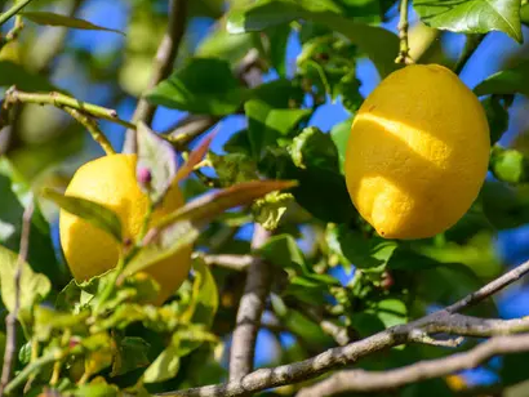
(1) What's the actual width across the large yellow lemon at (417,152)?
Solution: In reality, the large yellow lemon at (417,152) is 2.5 inches wide.
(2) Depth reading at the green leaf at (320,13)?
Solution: In this image, the depth of the green leaf at (320,13) is roughly 31.4 inches.
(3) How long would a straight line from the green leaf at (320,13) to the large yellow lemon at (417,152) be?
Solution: The vector from the green leaf at (320,13) to the large yellow lemon at (417,152) has a length of 4.2 inches.
